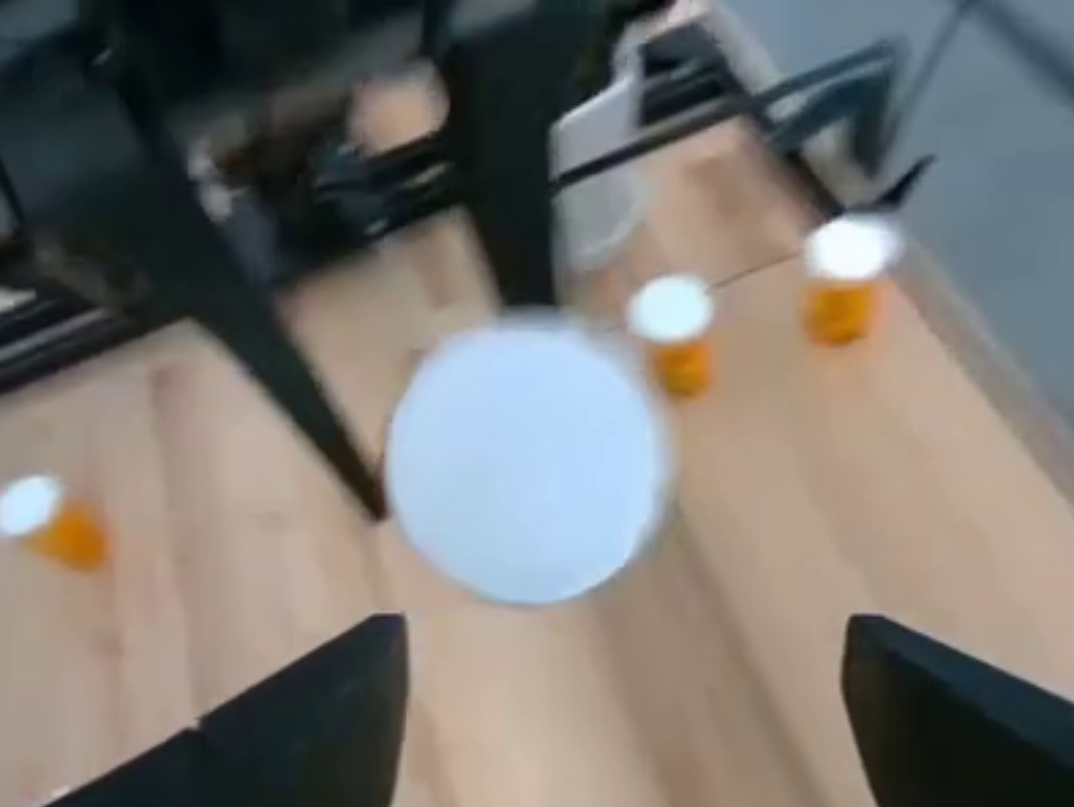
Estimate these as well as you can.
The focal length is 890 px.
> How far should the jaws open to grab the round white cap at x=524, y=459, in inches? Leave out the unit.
1.8
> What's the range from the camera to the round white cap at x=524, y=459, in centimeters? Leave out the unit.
14.3
